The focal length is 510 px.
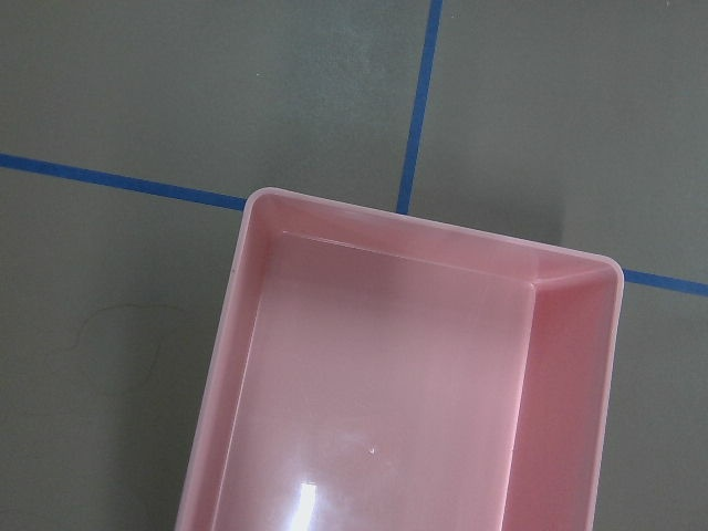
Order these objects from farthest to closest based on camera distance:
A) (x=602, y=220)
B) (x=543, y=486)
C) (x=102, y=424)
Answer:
(x=602, y=220), (x=102, y=424), (x=543, y=486)

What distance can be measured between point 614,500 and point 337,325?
0.270m

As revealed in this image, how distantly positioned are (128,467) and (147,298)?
0.421 ft

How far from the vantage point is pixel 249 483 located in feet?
1.285

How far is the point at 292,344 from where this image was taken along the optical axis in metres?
0.405

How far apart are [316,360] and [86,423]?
0.589 ft

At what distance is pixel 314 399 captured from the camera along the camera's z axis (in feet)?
1.321

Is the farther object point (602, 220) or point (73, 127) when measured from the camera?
point (602, 220)

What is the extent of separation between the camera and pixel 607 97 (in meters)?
0.453

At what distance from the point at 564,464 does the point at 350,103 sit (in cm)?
31.9

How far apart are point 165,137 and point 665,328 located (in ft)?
1.471

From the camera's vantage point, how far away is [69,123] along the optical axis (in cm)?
40.6

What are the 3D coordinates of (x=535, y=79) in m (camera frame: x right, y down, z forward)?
(0.158, -0.162, 0.448)

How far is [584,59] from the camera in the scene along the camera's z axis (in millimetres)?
454

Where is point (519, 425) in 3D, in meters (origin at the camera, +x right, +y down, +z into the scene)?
(0.132, 0.130, 0.412)

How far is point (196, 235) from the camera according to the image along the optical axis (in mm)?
407

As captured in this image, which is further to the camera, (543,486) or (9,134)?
(9,134)

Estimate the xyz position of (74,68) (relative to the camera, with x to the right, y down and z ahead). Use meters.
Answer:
(-0.225, -0.157, 0.410)

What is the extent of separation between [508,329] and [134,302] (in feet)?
0.986

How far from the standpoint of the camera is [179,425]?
0.393 meters

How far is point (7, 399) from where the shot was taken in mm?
383

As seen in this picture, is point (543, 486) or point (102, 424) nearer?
point (543, 486)

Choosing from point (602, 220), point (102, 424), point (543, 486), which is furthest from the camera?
point (602, 220)
